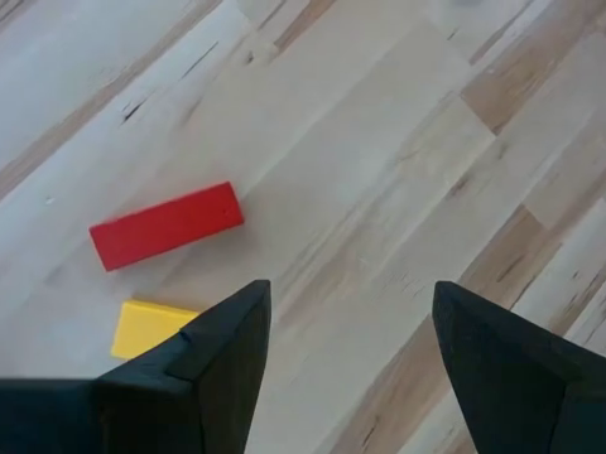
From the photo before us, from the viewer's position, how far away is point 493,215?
0.267 m

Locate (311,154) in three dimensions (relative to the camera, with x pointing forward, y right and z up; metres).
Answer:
(0.247, 0.005, 0.044)

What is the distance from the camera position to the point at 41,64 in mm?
224

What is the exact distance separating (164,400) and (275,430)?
220mm

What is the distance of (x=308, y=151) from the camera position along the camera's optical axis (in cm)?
24.7

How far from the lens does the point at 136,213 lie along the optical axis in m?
0.217

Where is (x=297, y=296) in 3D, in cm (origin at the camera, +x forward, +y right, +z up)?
(24.5, -0.3, -4.2)

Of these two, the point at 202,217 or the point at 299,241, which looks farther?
the point at 299,241

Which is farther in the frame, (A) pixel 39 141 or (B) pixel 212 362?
(A) pixel 39 141

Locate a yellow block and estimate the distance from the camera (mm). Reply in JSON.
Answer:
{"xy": [149, 329], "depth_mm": 217}

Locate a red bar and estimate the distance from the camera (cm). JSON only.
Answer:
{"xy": [166, 226], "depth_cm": 21.9}

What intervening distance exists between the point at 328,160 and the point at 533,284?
0.539 feet

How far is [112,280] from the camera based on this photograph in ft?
0.747

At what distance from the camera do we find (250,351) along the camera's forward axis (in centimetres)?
8.4

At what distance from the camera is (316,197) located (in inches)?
9.73

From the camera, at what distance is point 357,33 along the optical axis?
0.830 ft

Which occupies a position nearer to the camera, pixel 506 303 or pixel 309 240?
pixel 309 240

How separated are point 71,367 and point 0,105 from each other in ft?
0.471

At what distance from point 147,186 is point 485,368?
0.663 feet
